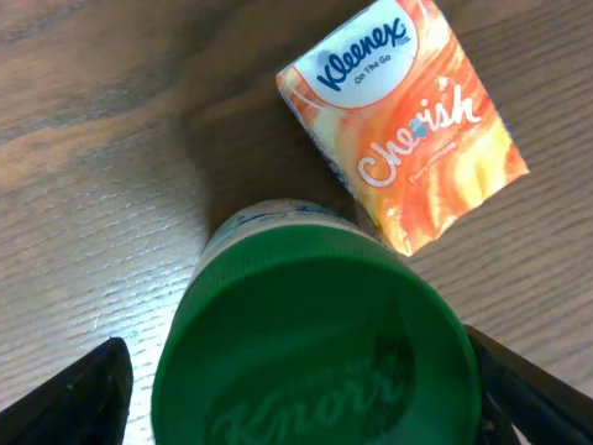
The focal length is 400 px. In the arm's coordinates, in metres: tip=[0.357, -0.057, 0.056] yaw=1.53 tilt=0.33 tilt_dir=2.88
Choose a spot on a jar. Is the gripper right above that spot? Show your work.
Jar: pixel (314, 340)
Going straight down, the gripper lands at: (279, 368)
Gap right in the image ≈ 0.005 m
Gap up in the image ≈ 0.015 m
Image right, in the arm's axes = (cos(yaw), sin(yaw)) = (cos(1.53), sin(1.53)) = (0.041, 0.999)
Image up, in the arm's axes = (-sin(yaw), cos(yaw)) = (-0.999, 0.041)
Move = gap right × image right + gap up × image up = 0.005 × (0.041, 0.999) + 0.015 × (-0.999, 0.041) = (-0.015, 0.006) m
New position = tip + move = (0.357, -0.057) + (-0.015, 0.006) = (0.342, -0.051) m
Length of the move = √((-0.015)² + 0.006²) = 0.016 m
Lined up (within 0.02 m)? 0.016 < 0.02, so yes
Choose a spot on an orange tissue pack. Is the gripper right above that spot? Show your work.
Orange tissue pack: pixel (402, 118)
Going straight down, the gripper lands at: (279, 368)
Gap right in the image ≈ 0.040 m
Gap up in the image ≈ 0.064 m
Image right, in the arm's axes = (cos(yaw), sin(yaw)) = (cos(1.53), sin(1.53)) = (0.041, 0.999)
Image up, in the arm's axes = (-sin(yaw), cos(yaw)) = (-0.999, 0.041)
Move = gap right × image right + gap up × image up = 0.040 × (0.041, 0.999) + 0.064 × (-0.999, 0.041) = (-0.062, 0.043) m
New position = tip + move = (0.357, -0.057) + (-0.062, 0.043) = (0.295, -0.014) m
Length of the move = √((-0.062)² + 0.043²) = 0.075 m
Lined up (within 0.02 m)? 0.075 ≥ 0.02, so no
